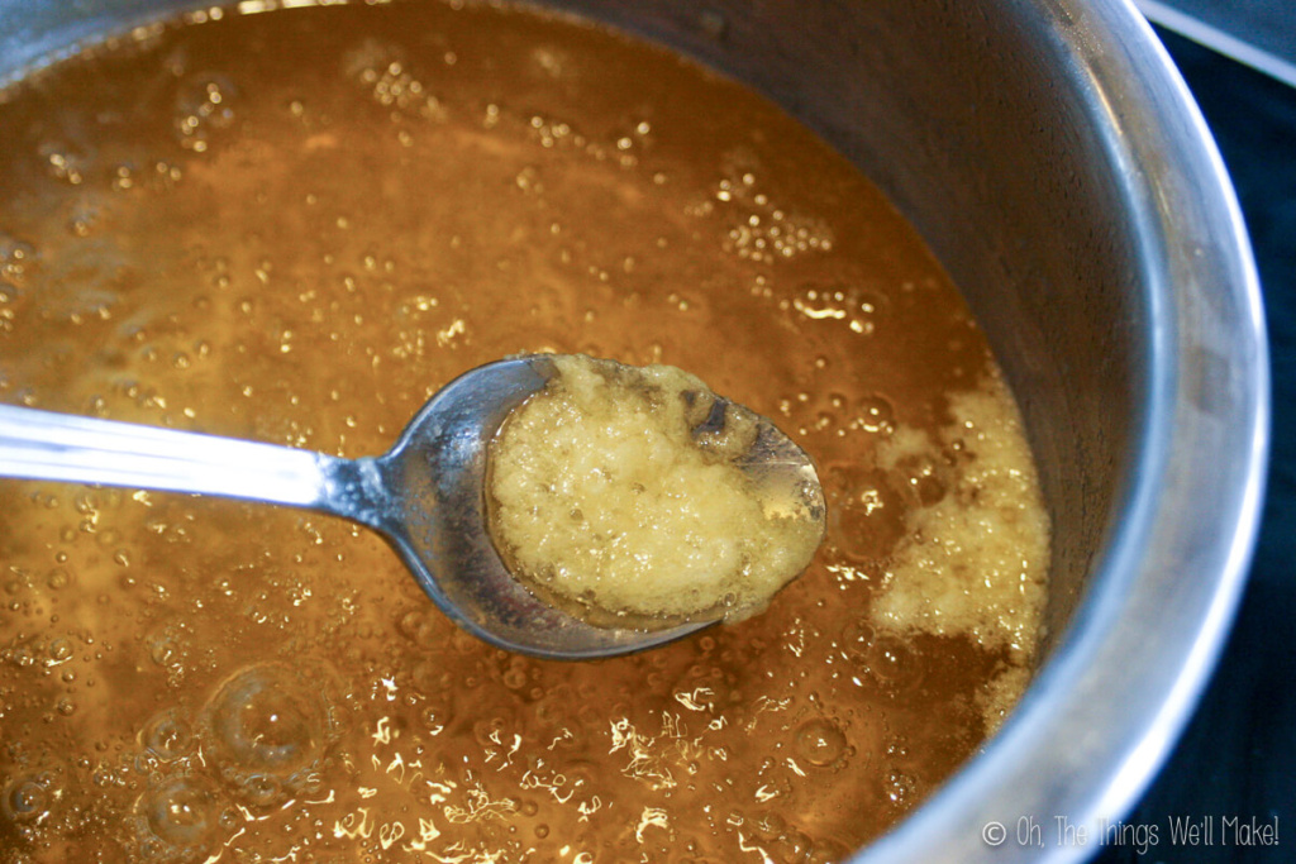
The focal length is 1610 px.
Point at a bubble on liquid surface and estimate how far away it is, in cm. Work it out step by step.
Position in the image: (266, 722)
Edges: (204, 730), (328, 716)
Size in pixels = √((328 − 204)² + (730 − 716)²) = 125 px
Actual size ≈ 1.9 cm
Distance from the camera = focal length × actual size / size in pixels = 1610 × 1.9 / 125 = 24.5 cm
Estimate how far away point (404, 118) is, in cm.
29.9
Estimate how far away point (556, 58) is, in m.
0.307
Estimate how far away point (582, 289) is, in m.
0.282
